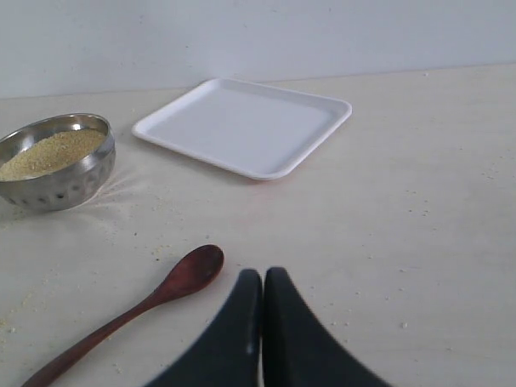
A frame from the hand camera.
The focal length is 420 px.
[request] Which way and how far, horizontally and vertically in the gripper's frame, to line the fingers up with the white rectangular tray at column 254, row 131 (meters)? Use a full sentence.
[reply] Aligning the claw with the white rectangular tray at column 254, row 131 in the gripper frame takes 0.008 m left and 0.052 m down.
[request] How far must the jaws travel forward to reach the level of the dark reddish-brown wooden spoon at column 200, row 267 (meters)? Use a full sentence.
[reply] The remaining forward travel before the fingers are even with the dark reddish-brown wooden spoon at column 200, row 267 is 0.215 m.
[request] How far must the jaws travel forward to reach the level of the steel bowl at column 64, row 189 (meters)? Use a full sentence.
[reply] The remaining forward travel before the fingers are even with the steel bowl at column 64, row 189 is 0.297 m.
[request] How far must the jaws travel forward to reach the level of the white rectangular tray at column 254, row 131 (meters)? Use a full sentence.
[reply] The remaining forward travel before the fingers are even with the white rectangular tray at column 254, row 131 is 0.440 m.
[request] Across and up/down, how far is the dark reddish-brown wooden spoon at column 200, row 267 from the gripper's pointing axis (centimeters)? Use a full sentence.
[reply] Aligning the claw with the dark reddish-brown wooden spoon at column 200, row 267 in the gripper's frame takes 5.3 cm left and 12.1 cm down.
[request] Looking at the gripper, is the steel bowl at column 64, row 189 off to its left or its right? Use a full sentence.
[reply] The lateral correction needed for the steel bowl at column 64, row 189 is to the left.
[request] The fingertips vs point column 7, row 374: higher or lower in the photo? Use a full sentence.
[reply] The fingertips are higher in the photo.
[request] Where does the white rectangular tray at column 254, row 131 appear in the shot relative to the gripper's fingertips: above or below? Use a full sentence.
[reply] In the shot, the white rectangular tray at column 254, row 131 is above the gripper's fingertips.
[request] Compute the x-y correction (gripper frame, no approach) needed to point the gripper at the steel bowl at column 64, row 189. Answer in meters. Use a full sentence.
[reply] To line the gripper up with the steel bowl at column 64, row 189 in its own frame, it should move 0.198 m left and 0.079 m down.
